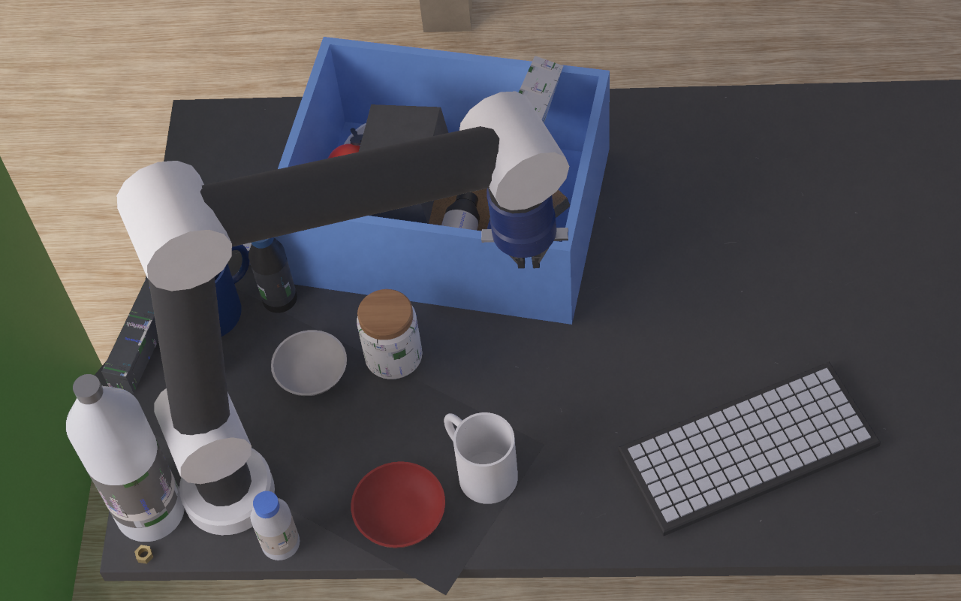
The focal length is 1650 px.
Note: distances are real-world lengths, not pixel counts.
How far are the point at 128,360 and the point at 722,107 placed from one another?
36.06 inches

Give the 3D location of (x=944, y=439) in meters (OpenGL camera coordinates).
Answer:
(0.583, -0.175, -2.074)

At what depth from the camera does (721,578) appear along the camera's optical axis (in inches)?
112.99

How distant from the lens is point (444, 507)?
2.03 metres

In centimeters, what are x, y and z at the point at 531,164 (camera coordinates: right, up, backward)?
(5.4, 14.4, -174.7)

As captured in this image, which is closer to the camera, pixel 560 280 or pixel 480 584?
pixel 560 280

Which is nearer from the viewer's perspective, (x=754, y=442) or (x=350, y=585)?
(x=754, y=442)

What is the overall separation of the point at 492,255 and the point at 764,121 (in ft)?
1.69

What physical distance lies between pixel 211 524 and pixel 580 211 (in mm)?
608

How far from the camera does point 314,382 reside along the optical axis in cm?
217.1

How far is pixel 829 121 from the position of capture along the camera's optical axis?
2.36 metres

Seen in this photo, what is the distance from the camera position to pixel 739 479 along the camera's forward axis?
6.698 ft

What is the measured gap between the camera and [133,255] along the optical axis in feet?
10.92

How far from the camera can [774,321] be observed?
218.5 cm

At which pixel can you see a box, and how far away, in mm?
[133, 345], 2173 mm

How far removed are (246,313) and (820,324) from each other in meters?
0.77

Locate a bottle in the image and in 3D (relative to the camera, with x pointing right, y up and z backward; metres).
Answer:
(124, 460), at (-0.409, -0.183, -1.893)

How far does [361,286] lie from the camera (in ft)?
7.32

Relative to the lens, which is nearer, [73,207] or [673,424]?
[673,424]
